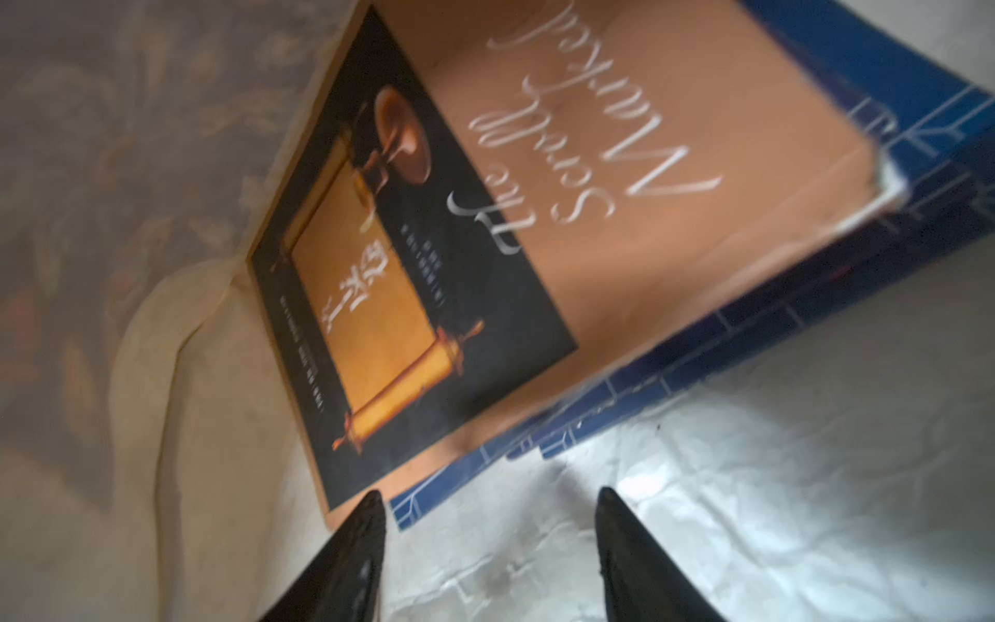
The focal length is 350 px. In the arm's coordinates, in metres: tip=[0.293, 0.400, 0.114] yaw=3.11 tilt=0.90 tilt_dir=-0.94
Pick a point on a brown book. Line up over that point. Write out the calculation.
Brown book: pixel (557, 171)
Going straight down, the gripper lands at: (600, 461)
Error right in the picture: about 0.025 m (measured in the arm's xy plane; from this camera angle, the point appears left of the landing spot)
Error up in the picture: about 0.083 m
Picture right, in the arm's axes = (cos(yaw), sin(yaw)) = (cos(3.11), sin(3.11)) = (-1.000, 0.032)
Picture up, in the arm's axes = (-sin(yaw), cos(yaw)) = (-0.032, -1.000)
Move = error right * picture right + error up * picture up = 0.025 * (-1.000, 0.032) + 0.083 * (-0.032, -1.000) = (-0.028, -0.082) m
Goal = tip + move = (0.293, 0.400) + (-0.028, -0.082) = (0.265, 0.318) m
Length of the move = sqrt((-0.028)^2 + (-0.082)^2) = 0.087 m
Already lined up (within 0.02 m)? 0.087 >= 0.02, so no
